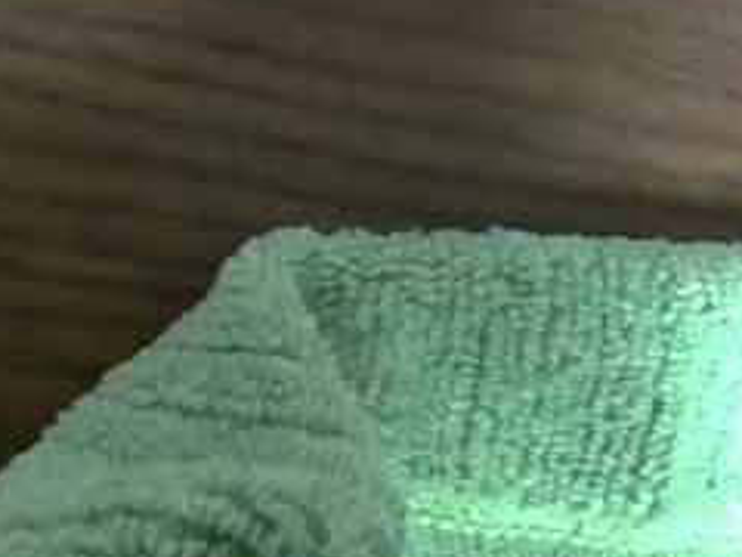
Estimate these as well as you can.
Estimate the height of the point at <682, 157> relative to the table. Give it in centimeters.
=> 0.0 cm
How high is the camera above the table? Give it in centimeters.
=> 12.5 cm
